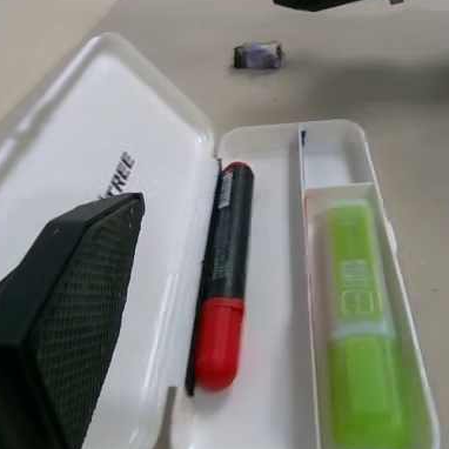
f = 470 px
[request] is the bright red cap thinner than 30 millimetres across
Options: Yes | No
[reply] Yes
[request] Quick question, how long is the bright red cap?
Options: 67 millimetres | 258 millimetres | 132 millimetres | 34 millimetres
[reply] 34 millimetres
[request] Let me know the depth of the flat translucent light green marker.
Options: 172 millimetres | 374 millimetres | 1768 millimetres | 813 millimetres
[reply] 172 millimetres
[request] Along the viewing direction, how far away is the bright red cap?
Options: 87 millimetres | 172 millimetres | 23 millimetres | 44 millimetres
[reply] 172 millimetres
